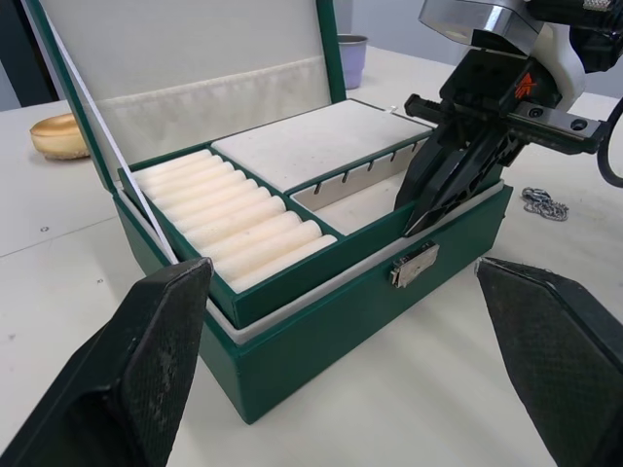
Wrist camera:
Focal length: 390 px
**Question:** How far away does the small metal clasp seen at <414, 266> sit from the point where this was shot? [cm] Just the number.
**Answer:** 21.6

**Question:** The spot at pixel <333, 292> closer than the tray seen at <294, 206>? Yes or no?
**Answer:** Yes

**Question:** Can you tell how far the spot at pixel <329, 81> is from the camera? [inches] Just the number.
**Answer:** 15.0

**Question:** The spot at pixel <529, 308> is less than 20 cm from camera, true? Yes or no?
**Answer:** Yes

